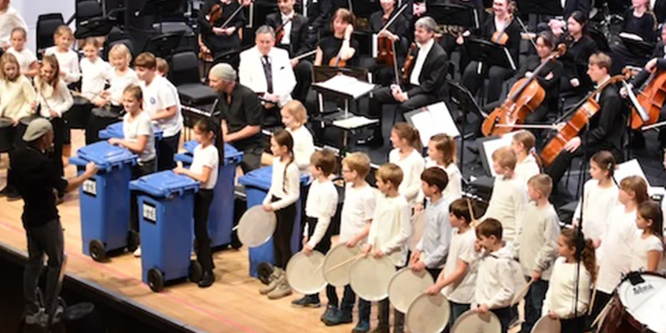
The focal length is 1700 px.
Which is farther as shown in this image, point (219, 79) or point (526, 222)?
point (219, 79)

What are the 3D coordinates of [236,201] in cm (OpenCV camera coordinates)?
(-69, 25, 1209)

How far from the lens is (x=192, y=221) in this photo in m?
11.2

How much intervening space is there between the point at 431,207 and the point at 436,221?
0.31 feet

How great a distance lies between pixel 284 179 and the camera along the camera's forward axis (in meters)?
10.9

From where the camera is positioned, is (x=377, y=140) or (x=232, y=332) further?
(x=377, y=140)

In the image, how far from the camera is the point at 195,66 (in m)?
14.8

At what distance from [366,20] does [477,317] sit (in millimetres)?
6970

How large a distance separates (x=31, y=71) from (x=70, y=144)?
4.08 feet

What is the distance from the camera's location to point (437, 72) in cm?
1392

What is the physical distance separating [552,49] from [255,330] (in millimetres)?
4381

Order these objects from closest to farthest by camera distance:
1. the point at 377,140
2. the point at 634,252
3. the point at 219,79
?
the point at 634,252, the point at 219,79, the point at 377,140

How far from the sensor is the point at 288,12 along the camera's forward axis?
1495cm

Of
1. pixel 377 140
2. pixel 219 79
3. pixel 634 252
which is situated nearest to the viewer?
pixel 634 252

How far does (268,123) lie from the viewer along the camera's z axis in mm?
14334

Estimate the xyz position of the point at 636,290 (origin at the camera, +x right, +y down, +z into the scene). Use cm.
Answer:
(161, 66, 904)

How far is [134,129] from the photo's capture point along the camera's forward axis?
11625 mm

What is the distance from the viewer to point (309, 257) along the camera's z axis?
10.4 meters

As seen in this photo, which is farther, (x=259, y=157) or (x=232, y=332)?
(x=259, y=157)

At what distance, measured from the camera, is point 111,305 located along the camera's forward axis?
427 inches

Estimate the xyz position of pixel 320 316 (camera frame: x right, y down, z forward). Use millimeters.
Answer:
(-80, 951, 10792)

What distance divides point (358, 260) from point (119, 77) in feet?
10.9

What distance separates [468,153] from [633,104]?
63.4 inches
